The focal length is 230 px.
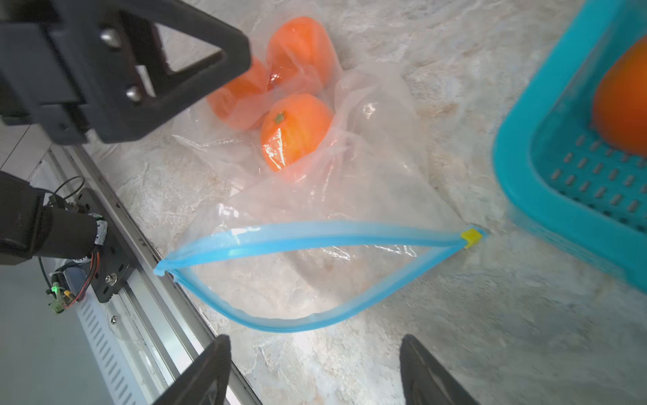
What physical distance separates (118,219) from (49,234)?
2.96 inches

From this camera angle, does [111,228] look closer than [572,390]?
No

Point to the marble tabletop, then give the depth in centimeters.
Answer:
[455,333], 18.3 centimeters

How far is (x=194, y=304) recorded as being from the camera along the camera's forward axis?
27.5 centimetres

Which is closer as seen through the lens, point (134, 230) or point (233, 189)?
point (233, 189)

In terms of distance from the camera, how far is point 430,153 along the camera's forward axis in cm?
22.2

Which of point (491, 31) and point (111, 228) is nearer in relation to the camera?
point (491, 31)

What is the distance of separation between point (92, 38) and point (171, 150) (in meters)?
0.28

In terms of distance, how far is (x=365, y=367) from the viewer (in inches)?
7.79

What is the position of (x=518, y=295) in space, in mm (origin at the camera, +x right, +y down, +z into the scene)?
(158, 59, 175)

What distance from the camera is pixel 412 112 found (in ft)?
0.78

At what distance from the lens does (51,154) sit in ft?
1.60

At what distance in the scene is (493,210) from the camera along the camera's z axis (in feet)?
0.63

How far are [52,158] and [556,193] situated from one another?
766 millimetres

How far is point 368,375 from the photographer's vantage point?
0.20 metres

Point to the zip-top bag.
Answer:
[349,196]

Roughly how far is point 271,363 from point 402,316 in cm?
13.4

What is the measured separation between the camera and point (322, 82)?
0.25 metres

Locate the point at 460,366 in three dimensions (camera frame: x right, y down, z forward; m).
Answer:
(0.115, 0.111, 0.177)
